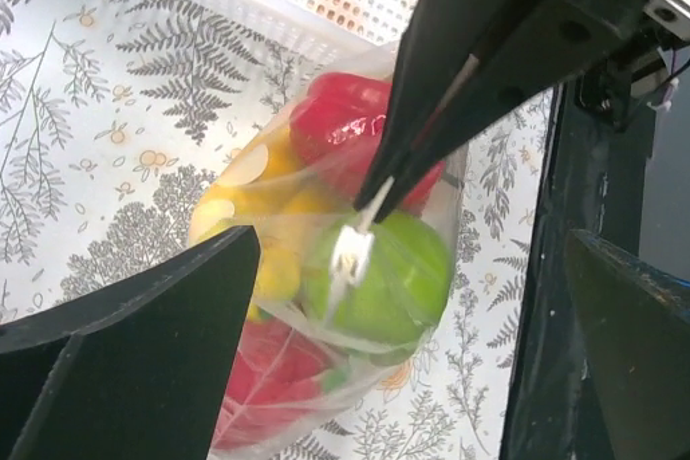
Prompt: Which of the red pepper at (336, 125) or the green apple at (399, 299) has the larger y coordinate if y increases upward in the image?
Response: the red pepper

Prompt: Counting pixel rows from the top of the image, which of the red pepper at (336, 125) or the green apple at (399, 299) has the lower row index?
Response: the red pepper

